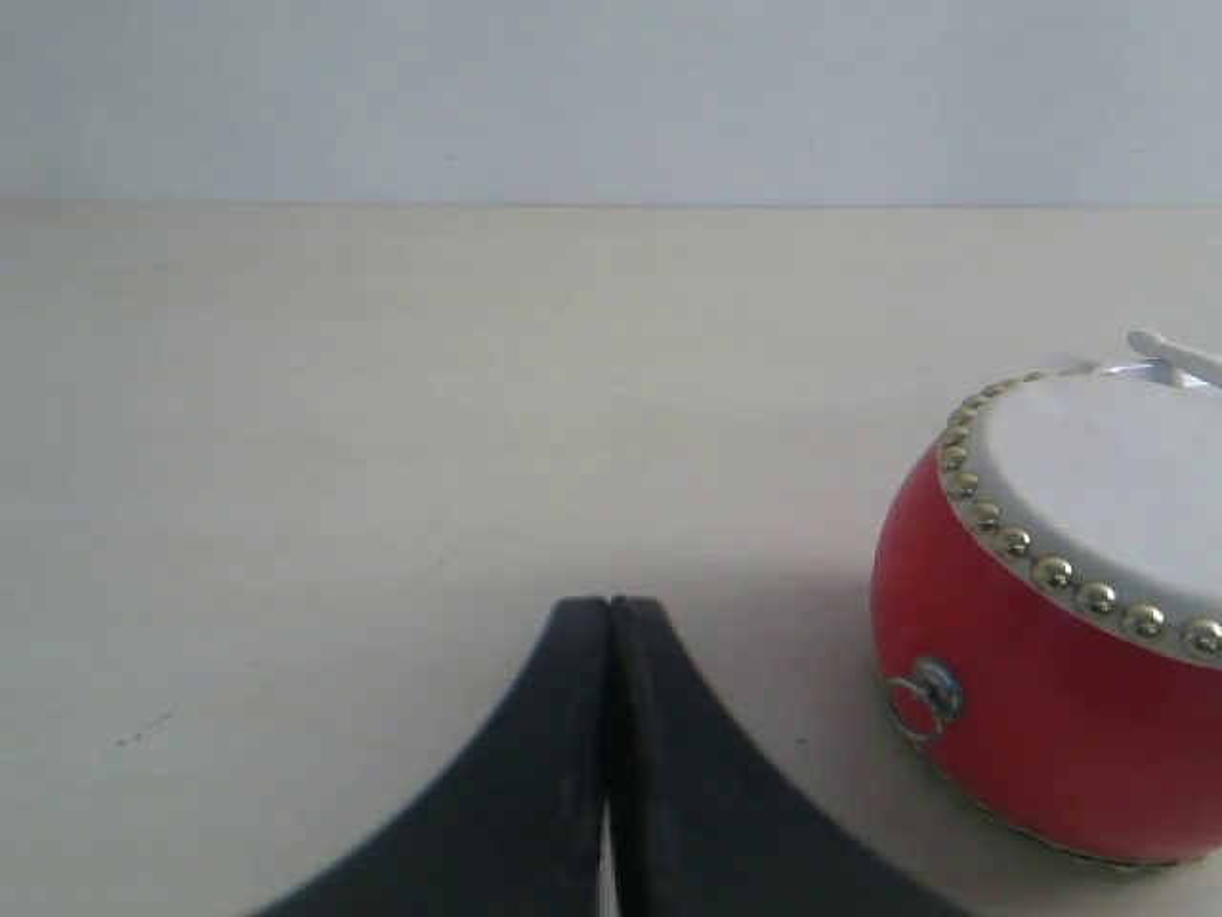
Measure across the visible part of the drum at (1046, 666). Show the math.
Actual size ≈ 13.8 cm
Edges: (1046, 377), (1046, 841)
Size in pixels = 841 - 377 = 464 px
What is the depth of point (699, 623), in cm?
35.3
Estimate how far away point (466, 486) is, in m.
0.412
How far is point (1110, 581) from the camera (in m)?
0.234
